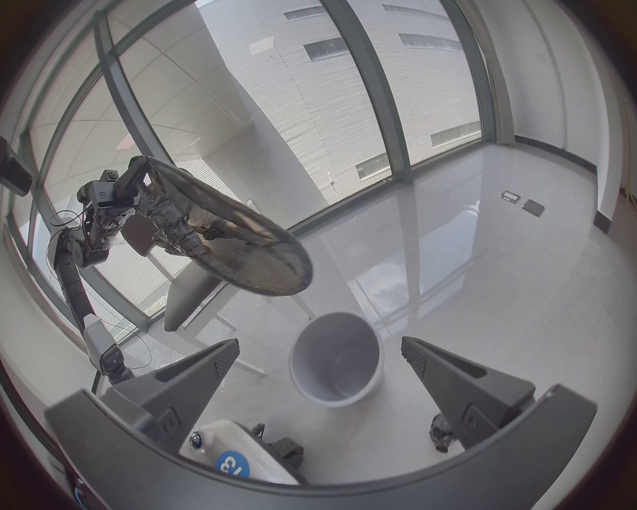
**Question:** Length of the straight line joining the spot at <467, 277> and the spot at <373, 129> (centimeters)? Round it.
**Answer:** 117 cm

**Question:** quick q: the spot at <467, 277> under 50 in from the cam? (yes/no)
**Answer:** yes

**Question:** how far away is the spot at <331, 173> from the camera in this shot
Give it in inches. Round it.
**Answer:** 47 in

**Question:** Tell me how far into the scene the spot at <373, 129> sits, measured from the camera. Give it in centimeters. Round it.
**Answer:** 107 cm

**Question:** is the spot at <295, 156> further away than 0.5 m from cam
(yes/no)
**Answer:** yes

